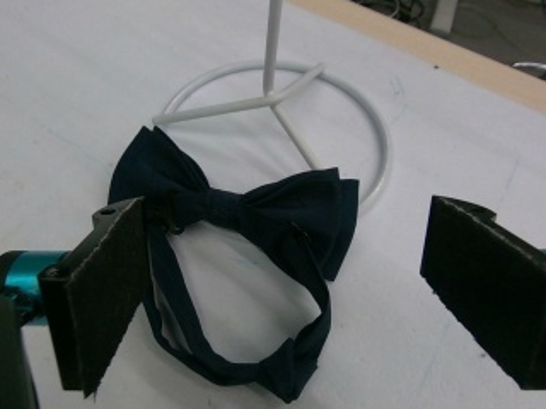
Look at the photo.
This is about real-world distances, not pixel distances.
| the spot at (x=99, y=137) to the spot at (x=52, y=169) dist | 0.032 metres. |
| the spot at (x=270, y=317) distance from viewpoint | 0.164 metres. |
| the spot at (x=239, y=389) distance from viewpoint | 0.147 metres. |
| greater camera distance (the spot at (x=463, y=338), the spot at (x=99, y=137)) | The spot at (x=99, y=137). |
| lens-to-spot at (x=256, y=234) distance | 0.165 metres. |
